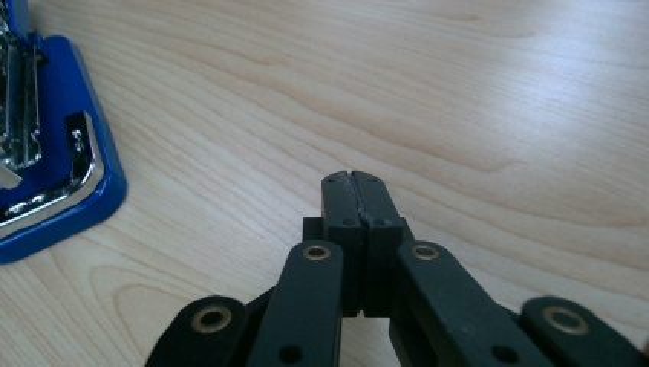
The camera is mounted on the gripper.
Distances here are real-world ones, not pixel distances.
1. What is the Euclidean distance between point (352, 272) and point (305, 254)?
1.6 centimeters
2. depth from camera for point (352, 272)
7.9 centimeters
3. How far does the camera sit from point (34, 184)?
12.8 centimeters
